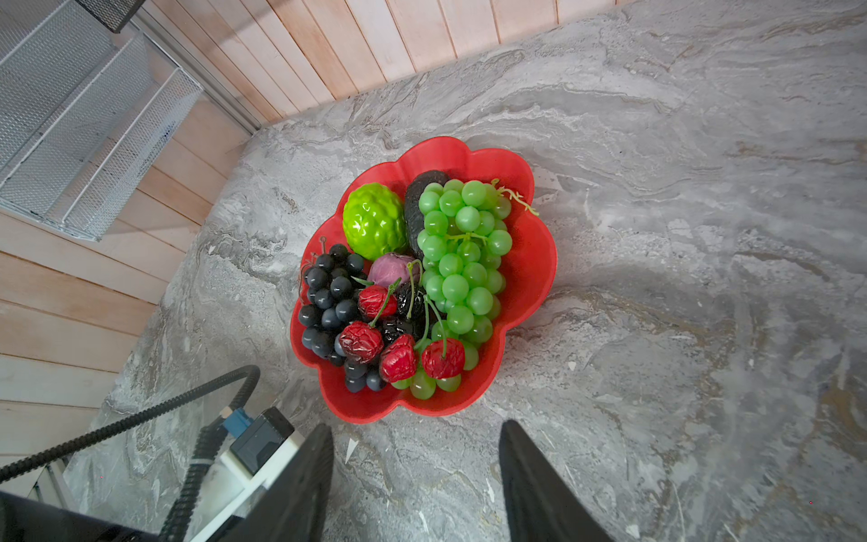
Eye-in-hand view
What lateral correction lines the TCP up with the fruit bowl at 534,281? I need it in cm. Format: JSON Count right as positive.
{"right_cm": 8.7}
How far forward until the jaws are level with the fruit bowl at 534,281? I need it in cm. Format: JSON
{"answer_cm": 12.2}
